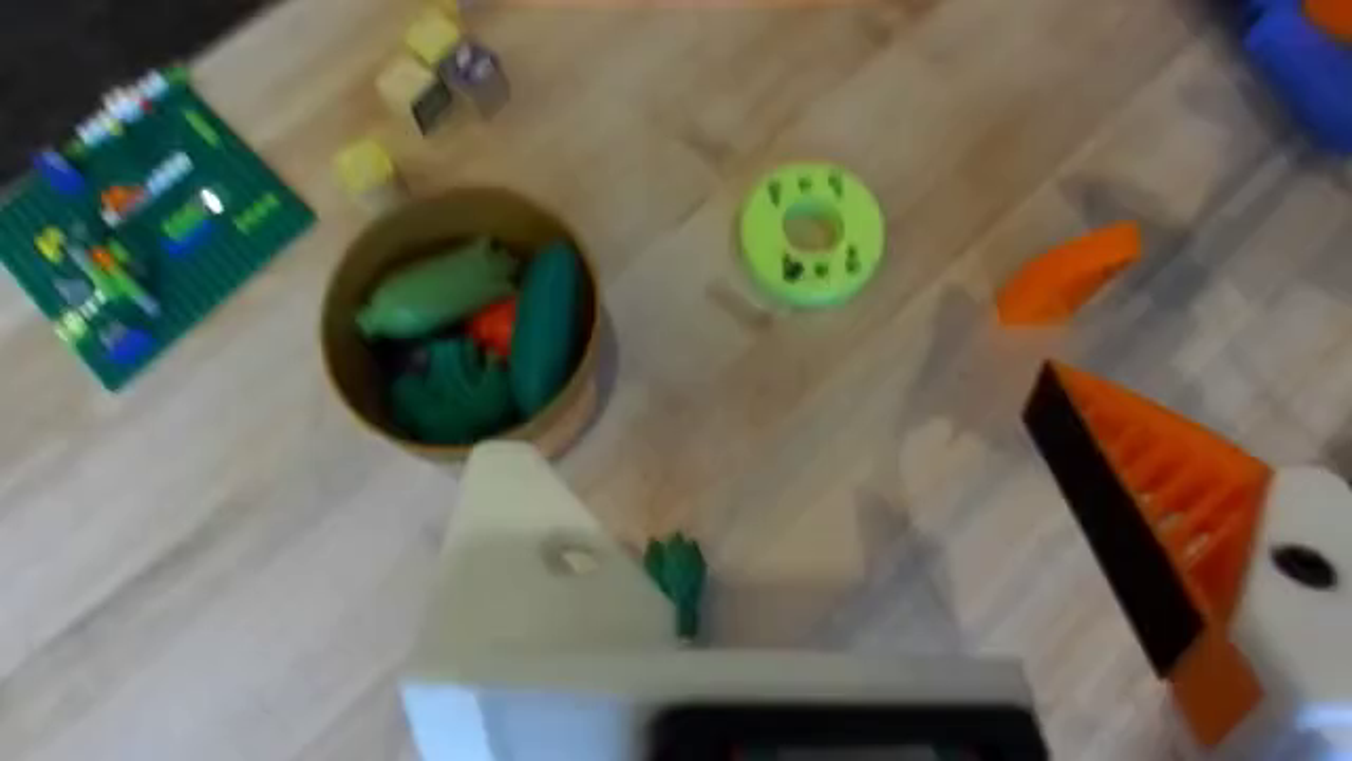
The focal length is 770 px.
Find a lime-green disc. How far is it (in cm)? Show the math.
Pixel: (810, 212)
Opposite edges: (740, 234), (884, 234)
Size in the image = 884 - 740 = 144 px
Real size ≈ 9.1 cm
Distance = focal length × real size / size in the image = 770 × 9.1 / 144 = 48.7 cm
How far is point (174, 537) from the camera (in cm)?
44.3
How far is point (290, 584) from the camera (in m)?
0.43
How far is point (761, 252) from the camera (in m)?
0.48
